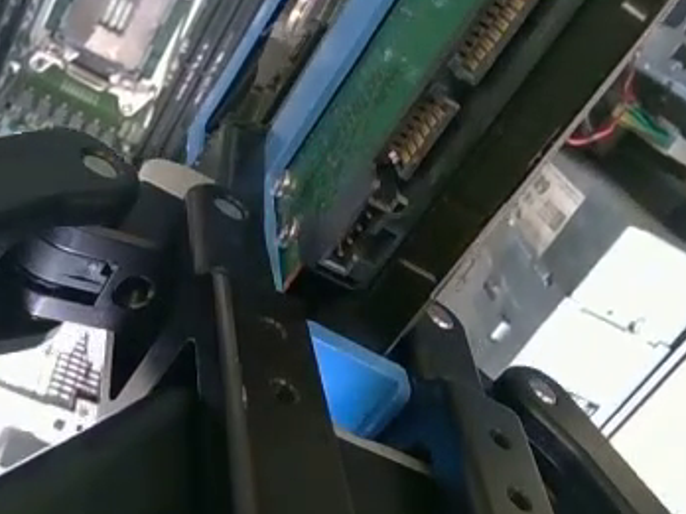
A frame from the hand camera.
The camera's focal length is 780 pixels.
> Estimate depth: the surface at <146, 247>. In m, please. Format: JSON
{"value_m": 0.107}
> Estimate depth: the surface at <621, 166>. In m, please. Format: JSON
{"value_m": 0.465}
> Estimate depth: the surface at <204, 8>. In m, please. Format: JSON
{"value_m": 0.432}
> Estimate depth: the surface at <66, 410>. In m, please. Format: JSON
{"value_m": 0.373}
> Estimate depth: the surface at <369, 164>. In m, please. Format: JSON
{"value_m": 0.119}
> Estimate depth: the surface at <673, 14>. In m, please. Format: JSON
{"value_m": 0.390}
